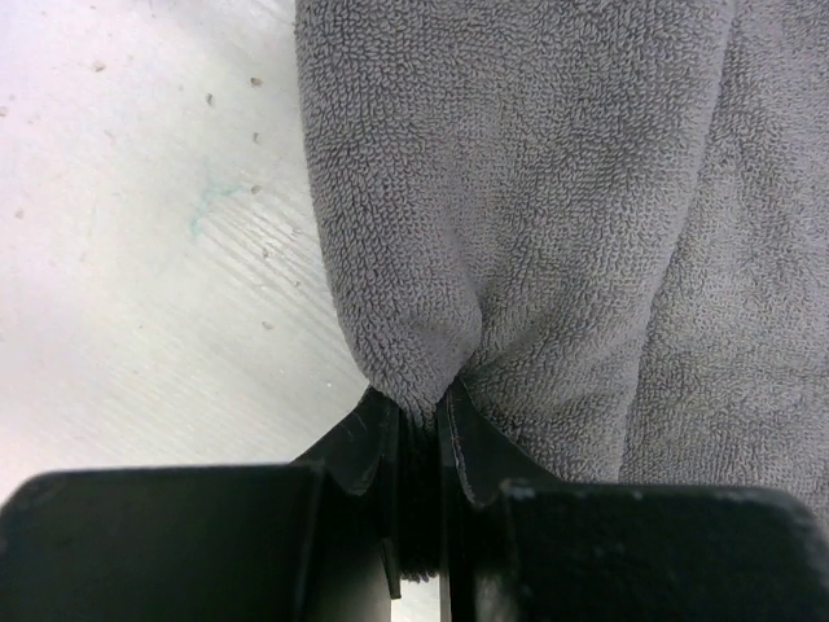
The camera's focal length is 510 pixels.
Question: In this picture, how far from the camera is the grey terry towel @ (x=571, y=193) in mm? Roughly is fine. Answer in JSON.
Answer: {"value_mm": 129}

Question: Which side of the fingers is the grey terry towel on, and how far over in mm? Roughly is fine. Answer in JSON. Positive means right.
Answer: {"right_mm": 39}

